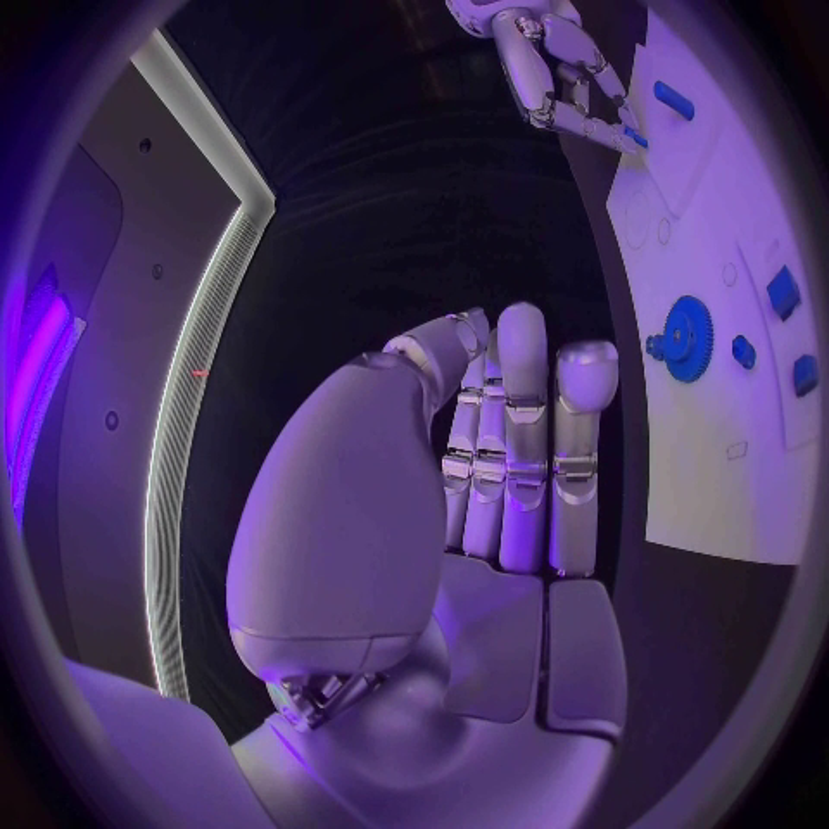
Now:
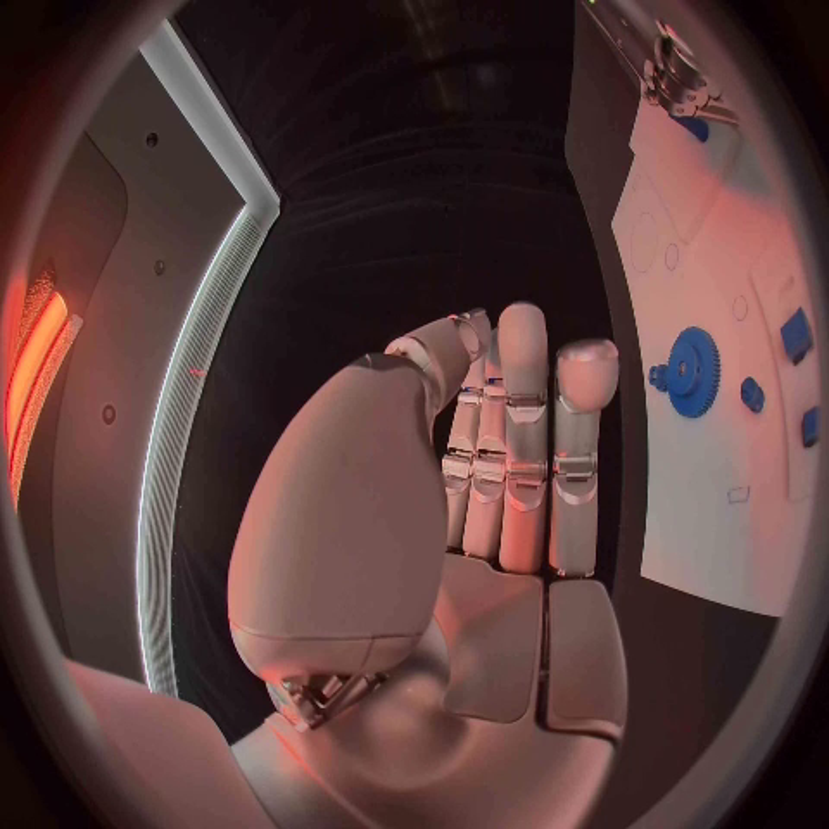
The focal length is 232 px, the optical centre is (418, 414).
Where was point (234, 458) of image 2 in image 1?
[238, 456]
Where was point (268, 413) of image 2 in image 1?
[271, 409]
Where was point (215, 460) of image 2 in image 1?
[219, 459]
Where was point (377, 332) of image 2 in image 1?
[377, 328]
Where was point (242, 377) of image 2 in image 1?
[244, 375]
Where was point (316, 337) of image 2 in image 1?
[317, 331]
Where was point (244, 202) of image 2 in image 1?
[239, 202]
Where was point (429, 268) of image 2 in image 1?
[427, 257]
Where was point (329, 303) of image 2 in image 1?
[328, 296]
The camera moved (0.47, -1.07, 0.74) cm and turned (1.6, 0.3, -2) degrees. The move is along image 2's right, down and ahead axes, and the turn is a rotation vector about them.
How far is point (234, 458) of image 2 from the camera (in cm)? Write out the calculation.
In image 1: (238, 456)
Lens distortion: too large to triangulate
Estimated depth ≈ 73.9 cm
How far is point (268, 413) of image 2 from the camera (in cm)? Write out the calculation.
In image 1: (271, 409)
Lens distortion: too large to triangulate
Estimated depth ≈ 75.8 cm
